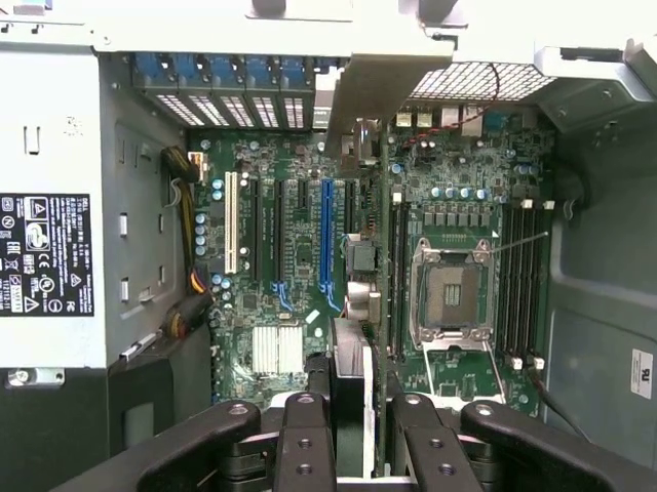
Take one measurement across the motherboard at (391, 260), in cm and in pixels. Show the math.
Real size ≈ 31.6 cm
Edges: (196, 257), (546, 263)
Apparent size = √((546 - 196)² + (263 - 257)²) = 350 px
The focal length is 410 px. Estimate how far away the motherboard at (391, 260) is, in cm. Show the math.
Distance = focal length × real size / apparent size = 410 × 31.6 / 350 = 37.0 cm
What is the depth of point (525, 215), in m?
0.36
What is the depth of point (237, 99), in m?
0.26
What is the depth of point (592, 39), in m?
0.23
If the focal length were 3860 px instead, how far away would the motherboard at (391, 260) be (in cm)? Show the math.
Distance = focal length × real size / apparent size = 3860 × 31.6 / 350 = 348.5 cm
